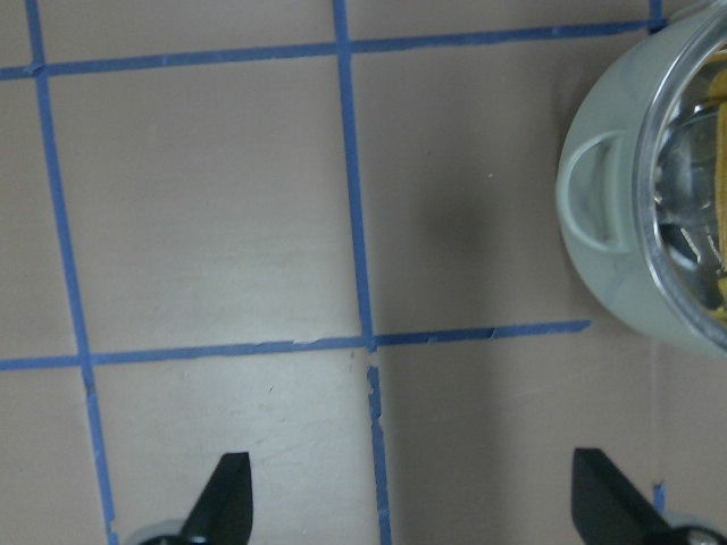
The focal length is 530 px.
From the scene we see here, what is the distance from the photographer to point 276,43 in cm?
41.9

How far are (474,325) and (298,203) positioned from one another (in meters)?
0.18

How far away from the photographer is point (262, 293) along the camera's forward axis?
0.45 meters

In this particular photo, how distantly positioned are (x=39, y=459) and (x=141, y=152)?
292 mm

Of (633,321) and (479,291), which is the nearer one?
(633,321)

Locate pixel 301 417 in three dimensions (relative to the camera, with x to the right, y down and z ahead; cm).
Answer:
(-5.9, 12.8, 46.2)

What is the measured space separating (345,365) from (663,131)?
0.29 metres

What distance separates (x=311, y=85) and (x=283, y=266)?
5.87 inches

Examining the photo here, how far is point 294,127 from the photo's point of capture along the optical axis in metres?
0.43

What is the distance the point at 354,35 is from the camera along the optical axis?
0.42 meters

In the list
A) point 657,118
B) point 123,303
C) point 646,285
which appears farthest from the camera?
point 123,303

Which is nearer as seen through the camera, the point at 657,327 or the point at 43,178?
the point at 657,327

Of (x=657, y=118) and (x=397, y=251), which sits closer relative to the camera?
(x=657, y=118)

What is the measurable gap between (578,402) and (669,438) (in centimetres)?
8.8

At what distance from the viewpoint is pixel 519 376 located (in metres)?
0.45

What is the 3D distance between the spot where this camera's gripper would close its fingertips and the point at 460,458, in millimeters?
330

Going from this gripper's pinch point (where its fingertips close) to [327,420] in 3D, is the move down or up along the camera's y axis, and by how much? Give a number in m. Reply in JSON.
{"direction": "down", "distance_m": 0.073}

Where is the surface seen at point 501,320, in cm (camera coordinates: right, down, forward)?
(11.3, 4.2, 44.7)

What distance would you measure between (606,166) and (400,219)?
0.538 feet

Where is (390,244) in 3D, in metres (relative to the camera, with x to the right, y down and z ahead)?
(0.018, -0.023, 0.440)

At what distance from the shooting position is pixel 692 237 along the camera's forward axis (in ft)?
1.18

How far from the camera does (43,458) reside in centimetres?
47.2

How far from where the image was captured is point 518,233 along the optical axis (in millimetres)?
437

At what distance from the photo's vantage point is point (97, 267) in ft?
1.47

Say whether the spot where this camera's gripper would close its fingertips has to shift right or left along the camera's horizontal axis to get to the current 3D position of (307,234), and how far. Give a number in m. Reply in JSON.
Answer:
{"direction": "left", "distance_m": 0.063}

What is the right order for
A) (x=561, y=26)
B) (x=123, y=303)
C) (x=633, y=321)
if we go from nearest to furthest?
(x=633, y=321)
(x=561, y=26)
(x=123, y=303)

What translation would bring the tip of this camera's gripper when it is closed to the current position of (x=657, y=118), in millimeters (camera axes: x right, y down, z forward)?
(151, -145, 136)
